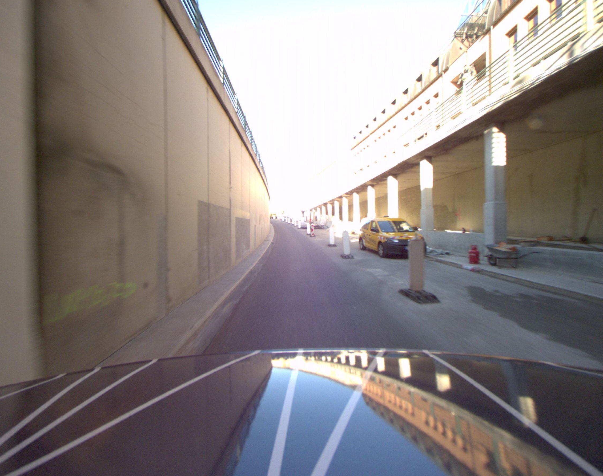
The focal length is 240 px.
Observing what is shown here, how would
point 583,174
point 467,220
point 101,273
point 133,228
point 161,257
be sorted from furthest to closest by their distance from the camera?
point 467,220 > point 583,174 > point 161,257 > point 133,228 > point 101,273

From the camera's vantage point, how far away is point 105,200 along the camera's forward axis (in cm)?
271

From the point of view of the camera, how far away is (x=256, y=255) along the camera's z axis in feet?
41.0

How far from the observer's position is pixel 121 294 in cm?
300

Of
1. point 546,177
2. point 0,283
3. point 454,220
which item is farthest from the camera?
point 454,220

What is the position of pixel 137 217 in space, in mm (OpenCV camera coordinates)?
(-2234, -281, 3277)

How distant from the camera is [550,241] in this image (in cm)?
1007

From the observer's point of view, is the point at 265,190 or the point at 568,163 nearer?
the point at 568,163

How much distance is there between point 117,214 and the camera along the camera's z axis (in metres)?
2.89

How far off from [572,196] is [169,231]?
577 inches

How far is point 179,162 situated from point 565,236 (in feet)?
48.1

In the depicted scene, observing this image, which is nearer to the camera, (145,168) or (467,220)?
(145,168)

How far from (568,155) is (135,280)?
15.4 metres

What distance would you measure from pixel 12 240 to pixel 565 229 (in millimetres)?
15805

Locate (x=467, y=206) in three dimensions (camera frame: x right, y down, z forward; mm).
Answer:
(10857, -2096, 15850)

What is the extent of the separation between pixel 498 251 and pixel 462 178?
1060 centimetres

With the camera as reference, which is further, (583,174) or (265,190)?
(265,190)

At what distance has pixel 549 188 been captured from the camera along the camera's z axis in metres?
10.8

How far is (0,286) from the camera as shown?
178cm

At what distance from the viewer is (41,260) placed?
6.73 ft

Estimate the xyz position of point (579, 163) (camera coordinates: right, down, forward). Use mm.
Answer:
(11108, -2996, 9619)

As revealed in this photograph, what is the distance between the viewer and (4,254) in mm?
1798

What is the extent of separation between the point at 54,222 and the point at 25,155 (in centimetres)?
57
